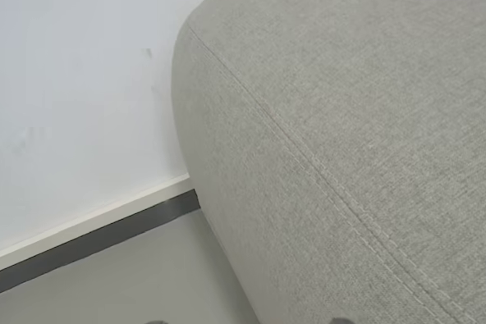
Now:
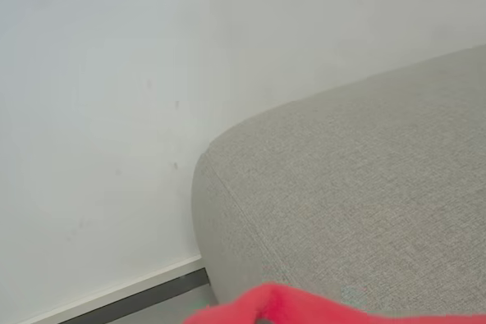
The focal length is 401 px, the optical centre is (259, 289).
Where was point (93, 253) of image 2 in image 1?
[52, 176]
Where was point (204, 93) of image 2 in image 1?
out of view
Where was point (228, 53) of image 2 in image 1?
out of view
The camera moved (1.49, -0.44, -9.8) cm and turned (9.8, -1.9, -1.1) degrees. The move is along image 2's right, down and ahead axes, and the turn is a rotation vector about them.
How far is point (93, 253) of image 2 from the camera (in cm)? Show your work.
In image 1: (52, 176)
Lens distortion: small
Without the rotation = (52, 176) rotated by (-9.8, 1.9, 1.1) degrees = (76, 245)
Disparity in x = 76 − 93 = -17 px
Pixels from centre = 76 − 259 = -183 px
Depth = (focal length × move right − pixels from centre × move ahead) ÷ disparity = (401 × 1.49 − (-183) × (-9.8)) ÷ (-17) = (597.49 − 1793.4) ÷ (-17) = -1195.91 ÷ (-17) = 70.3 cm
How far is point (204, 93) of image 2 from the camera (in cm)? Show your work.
In image 1: out of view, so can't triangulate
Depth ≈ 59.6 cm
